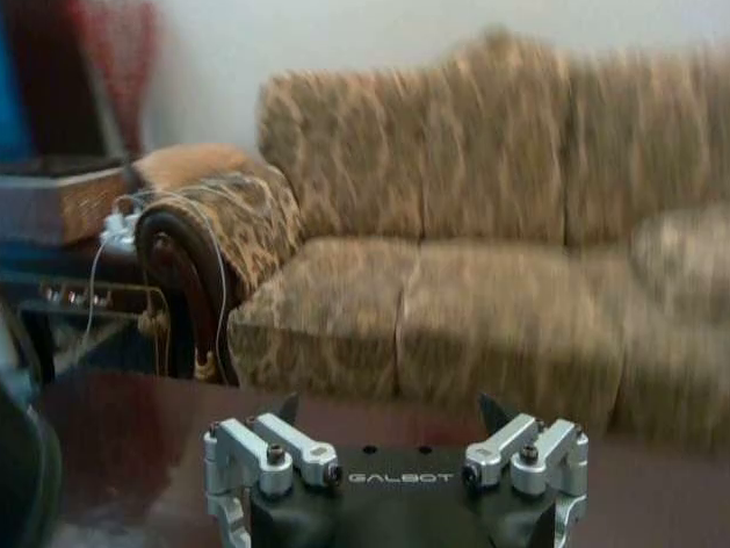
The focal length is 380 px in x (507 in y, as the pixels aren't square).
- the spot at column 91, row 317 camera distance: 5 ft
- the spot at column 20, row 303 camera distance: 5 ft
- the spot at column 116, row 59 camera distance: 6 ft
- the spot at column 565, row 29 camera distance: 5 ft
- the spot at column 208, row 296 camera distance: 4 ft
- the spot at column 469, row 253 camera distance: 5 ft
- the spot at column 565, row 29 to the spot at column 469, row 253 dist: 3 ft
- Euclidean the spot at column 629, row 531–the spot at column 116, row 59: 8 ft
